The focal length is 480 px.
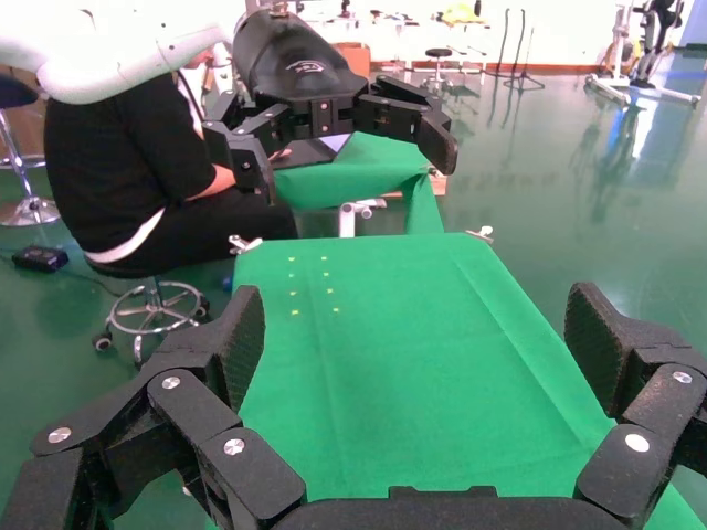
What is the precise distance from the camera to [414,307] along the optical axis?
91.8 centimetres

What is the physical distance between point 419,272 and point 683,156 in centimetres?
283.0

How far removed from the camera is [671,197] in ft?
8.118

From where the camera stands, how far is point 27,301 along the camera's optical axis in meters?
1.915

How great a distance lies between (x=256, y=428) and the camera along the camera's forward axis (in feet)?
2.247

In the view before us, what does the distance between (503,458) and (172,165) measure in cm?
97.9

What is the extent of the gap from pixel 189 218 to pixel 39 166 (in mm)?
2294

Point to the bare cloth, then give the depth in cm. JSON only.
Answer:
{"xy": [401, 353], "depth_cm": 80.9}

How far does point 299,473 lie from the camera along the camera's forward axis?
0.628 m

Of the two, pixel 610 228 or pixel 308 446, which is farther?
pixel 610 228

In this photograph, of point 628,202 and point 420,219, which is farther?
point 628,202

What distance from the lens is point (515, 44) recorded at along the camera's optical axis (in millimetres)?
4839

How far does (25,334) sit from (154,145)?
1.055 metres

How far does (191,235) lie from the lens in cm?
131.1

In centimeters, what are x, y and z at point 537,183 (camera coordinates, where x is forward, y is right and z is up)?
(266.5, 104.4, 46.0)

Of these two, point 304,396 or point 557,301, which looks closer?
point 304,396

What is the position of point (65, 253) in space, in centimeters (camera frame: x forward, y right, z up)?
(218.2, -125.3, 5.0)

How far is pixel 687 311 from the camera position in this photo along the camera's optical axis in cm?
170.4
